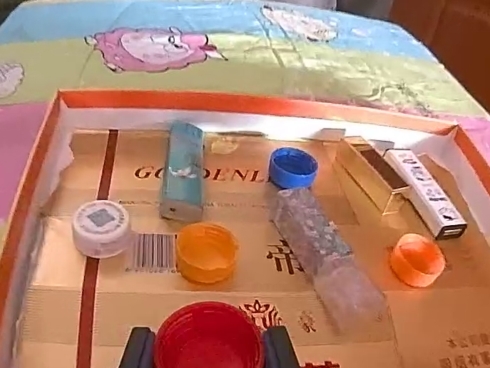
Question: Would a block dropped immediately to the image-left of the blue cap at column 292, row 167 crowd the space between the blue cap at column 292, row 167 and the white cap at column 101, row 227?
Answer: Yes

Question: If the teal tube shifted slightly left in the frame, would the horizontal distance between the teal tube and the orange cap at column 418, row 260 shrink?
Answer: No

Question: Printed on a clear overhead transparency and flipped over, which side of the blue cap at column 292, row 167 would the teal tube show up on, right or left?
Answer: Right

